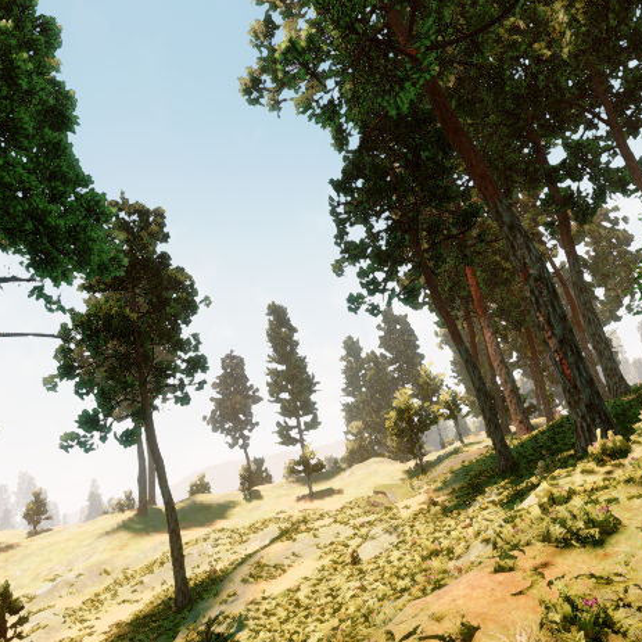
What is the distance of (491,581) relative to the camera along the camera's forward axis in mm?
3430

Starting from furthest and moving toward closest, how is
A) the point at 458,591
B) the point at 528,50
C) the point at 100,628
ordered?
1. the point at 528,50
2. the point at 100,628
3. the point at 458,591

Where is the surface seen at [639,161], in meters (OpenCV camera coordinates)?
(20.42, -10.08, 27.84)

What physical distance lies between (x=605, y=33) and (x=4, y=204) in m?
31.4

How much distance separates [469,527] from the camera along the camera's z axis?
42.3ft

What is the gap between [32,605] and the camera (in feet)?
92.6

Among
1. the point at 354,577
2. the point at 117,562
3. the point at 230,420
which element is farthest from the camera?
the point at 230,420

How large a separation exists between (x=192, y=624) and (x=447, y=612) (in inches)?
697

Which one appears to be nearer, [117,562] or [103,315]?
[103,315]

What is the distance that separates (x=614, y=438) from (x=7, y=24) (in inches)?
761

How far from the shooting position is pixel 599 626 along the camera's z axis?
253cm

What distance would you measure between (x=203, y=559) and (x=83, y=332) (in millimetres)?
17611

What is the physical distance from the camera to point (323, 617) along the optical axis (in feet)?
40.0

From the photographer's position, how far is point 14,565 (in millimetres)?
37834

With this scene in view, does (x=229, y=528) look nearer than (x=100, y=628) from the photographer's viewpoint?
No

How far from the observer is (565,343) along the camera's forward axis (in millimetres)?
15617

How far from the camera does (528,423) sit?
27.8 meters

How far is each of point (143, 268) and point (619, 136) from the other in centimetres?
2949

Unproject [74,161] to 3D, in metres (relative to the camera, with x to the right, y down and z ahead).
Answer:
(-9.43, -6.05, 18.34)

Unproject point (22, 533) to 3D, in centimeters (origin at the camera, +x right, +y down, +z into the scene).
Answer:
(-4139, 2989, 6278)

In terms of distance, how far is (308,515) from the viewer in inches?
1335

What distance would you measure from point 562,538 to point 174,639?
64.5 ft

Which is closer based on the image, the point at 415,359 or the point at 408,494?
the point at 408,494
